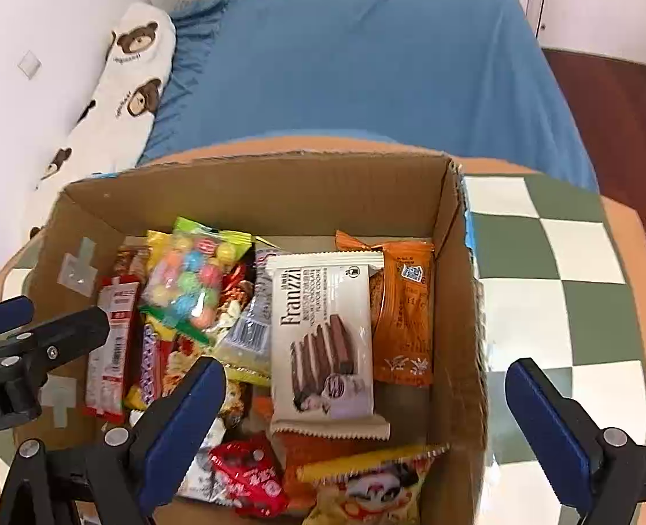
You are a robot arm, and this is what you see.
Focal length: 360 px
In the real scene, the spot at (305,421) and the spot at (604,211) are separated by 13.4 inches, point to point.
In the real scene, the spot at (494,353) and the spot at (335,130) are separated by 26.0 inches, point to point.
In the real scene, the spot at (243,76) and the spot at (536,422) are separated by 42.9 inches, point to point.
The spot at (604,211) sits 11.0 inches from the camera.
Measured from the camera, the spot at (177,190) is 10.0 inches away.
